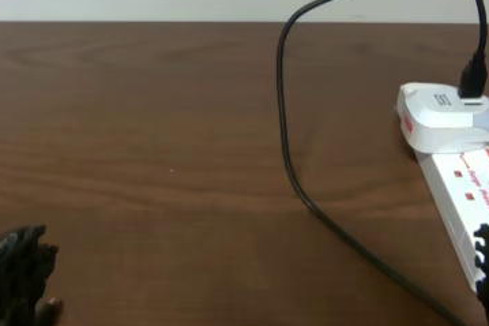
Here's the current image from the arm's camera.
**Question:** I want to know the distance between the gripper fingertips and the small connector seen at (473, 78). (Unit: inches)
**Answer:** 11.5 inches away.

